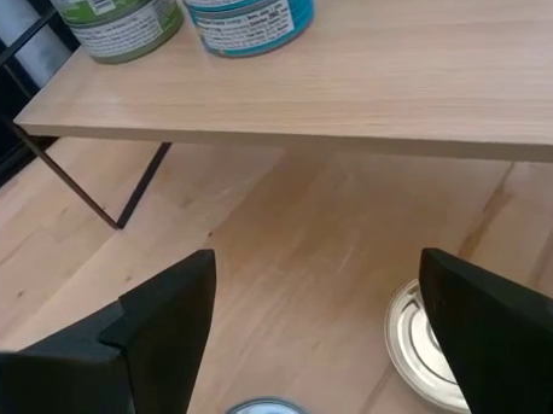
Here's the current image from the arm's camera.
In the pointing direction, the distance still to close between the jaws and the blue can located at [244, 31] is 16.5 cm.
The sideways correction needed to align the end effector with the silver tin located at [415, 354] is 7.1 cm to the right.
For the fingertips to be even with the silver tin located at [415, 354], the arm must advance 8.6 cm.
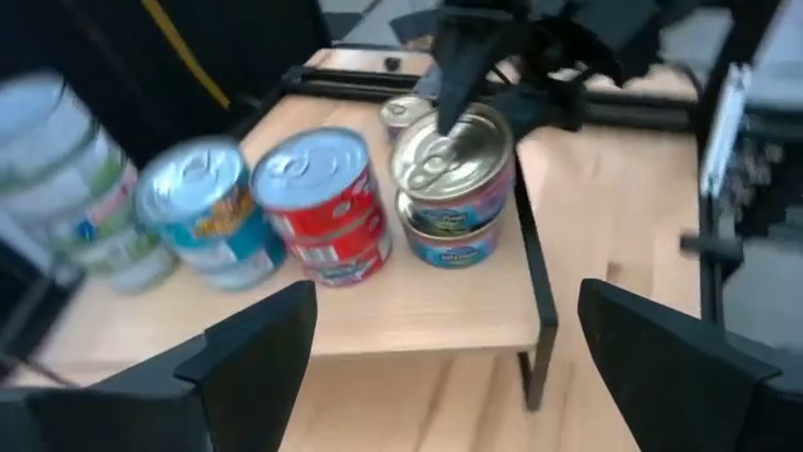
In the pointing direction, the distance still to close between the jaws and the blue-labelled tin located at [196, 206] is 17.2 cm.
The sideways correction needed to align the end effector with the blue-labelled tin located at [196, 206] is 15.5 cm to the left.
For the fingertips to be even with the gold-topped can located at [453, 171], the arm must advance 18.0 cm.
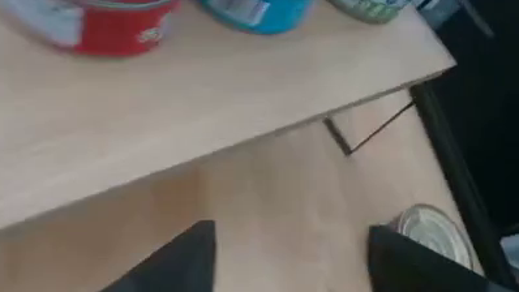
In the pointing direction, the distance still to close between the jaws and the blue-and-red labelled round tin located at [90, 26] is 8.1 cm.
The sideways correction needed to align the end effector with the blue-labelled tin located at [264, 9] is 0.7 cm to the left.
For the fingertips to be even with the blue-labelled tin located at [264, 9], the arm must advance 14.1 cm.
